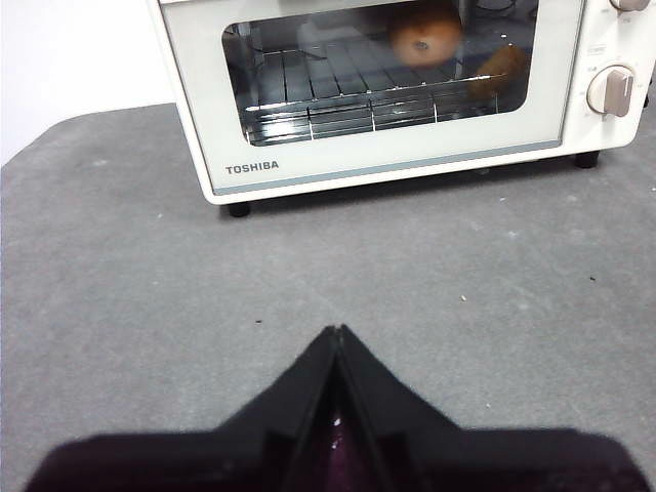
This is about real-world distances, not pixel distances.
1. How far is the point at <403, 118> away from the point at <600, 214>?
0.17 metres.
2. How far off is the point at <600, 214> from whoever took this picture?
0.36 metres.
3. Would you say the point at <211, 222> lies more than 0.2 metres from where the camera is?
Yes.
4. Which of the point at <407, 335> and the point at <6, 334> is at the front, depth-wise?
The point at <407, 335>.
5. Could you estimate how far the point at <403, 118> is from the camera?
0.37 metres.
